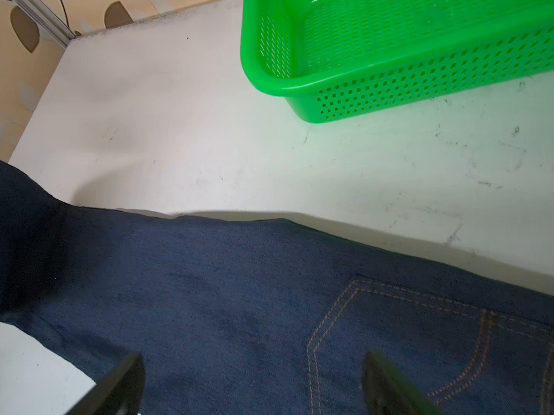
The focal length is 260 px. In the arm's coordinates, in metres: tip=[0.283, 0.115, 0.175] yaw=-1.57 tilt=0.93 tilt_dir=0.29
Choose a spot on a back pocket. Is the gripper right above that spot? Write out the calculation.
Back pocket: pixel (437, 334)
Spot straight below the gripper: (311, 349)
Offset right in the picture: about 0.093 m
Offset up in the picture: about 0.011 m
Picture right, in the arm's axes = (cos(yaw), sin(yaw)) = (cos(-1.57), sin(-1.57)) = (0.001, -1.000)
Picture up, in the arm's axes = (-sin(yaw), cos(yaw)) = (1.000, 0.001)
Move = offset right * picture right + offset up * picture up = 0.093 * (0.001, -1.000) + 0.011 * (1.000, 0.001) = (0.011, -0.093) m
New position = tip + move = (0.283, 0.115) + (0.011, -0.093) = (0.294, 0.022) m
Length of the move = sqrt(0.011^2 + (-0.093)^2) = 0.094 m
Lined up (within 0.02 m)? 0.094 >= 0.02, so no
